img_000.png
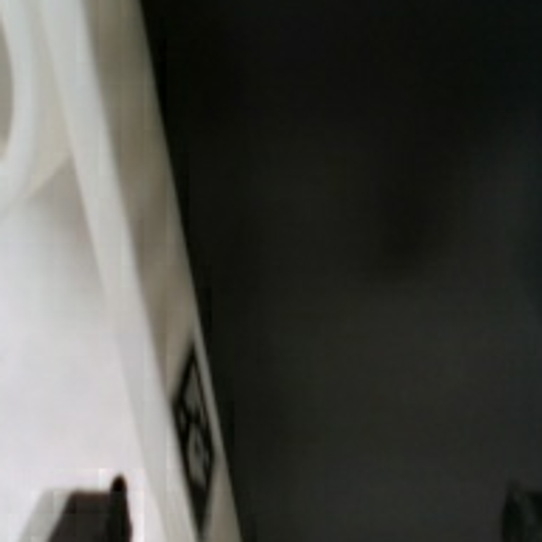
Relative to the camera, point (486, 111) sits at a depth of 10 centimetres.
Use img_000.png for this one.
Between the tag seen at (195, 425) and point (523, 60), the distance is 9 centimetres.
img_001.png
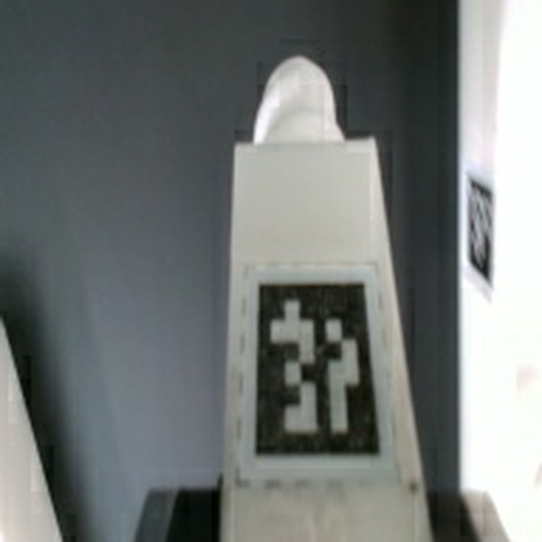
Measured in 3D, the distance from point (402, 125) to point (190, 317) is 10 centimetres.
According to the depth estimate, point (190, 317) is 19 centimetres from the camera.
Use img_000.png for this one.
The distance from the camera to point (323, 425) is 12 centimetres.
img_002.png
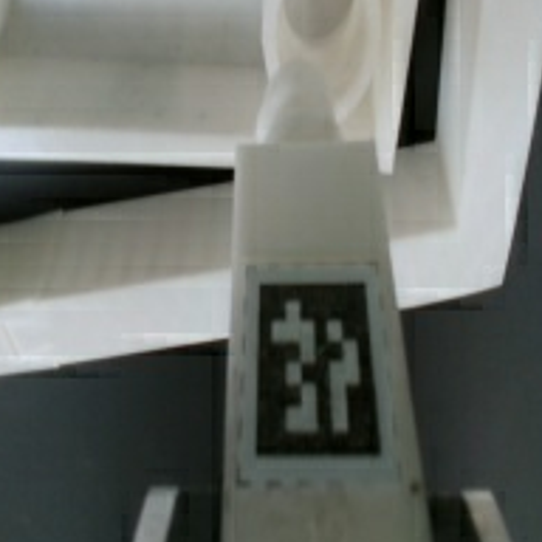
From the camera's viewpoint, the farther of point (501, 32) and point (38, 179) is point (38, 179).
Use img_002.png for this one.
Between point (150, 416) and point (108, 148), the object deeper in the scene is point (150, 416).
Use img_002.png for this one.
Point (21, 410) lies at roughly 24 centimetres from the camera.
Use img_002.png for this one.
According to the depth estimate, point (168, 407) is 24 centimetres from the camera.
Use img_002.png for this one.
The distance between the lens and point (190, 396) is 24 centimetres.
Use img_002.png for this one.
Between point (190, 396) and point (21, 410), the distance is 9 centimetres.
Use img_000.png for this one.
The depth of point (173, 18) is 10 centimetres.
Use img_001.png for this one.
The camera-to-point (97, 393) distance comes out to 19 centimetres.
